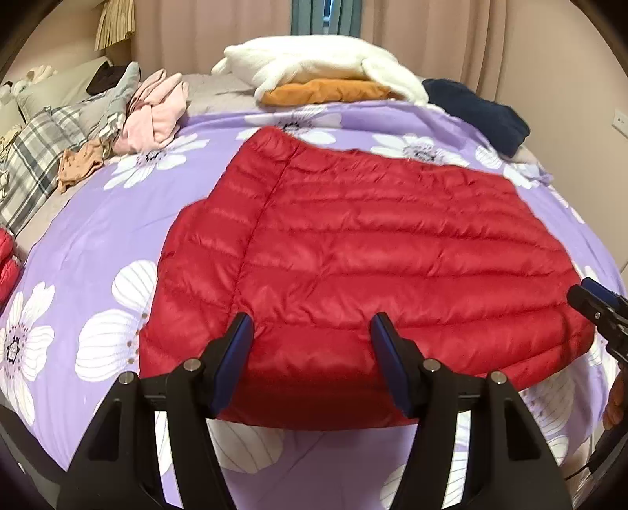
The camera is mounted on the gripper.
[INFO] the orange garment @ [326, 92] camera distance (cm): 49
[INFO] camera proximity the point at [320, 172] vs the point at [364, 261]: point at [364, 261]
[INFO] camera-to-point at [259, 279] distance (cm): 14
